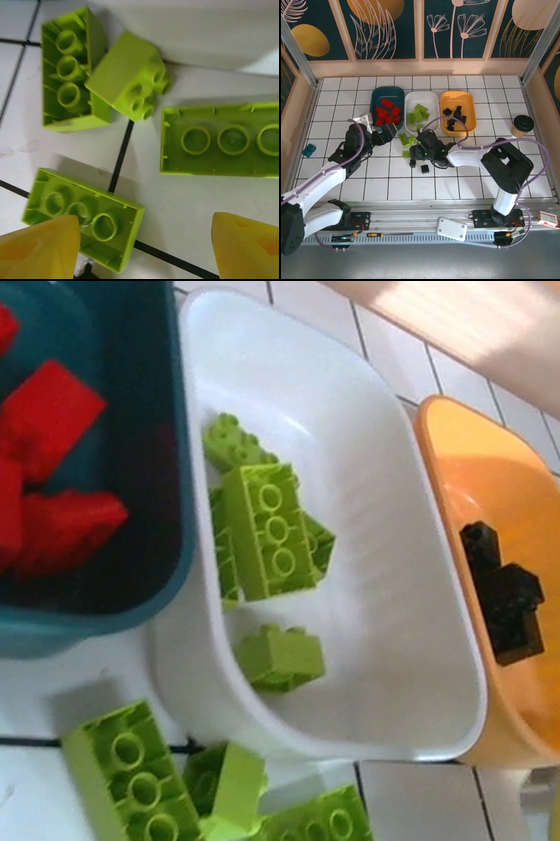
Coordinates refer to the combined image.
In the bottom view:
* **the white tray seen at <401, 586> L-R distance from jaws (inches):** right: 4
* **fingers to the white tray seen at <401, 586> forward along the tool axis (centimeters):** 26
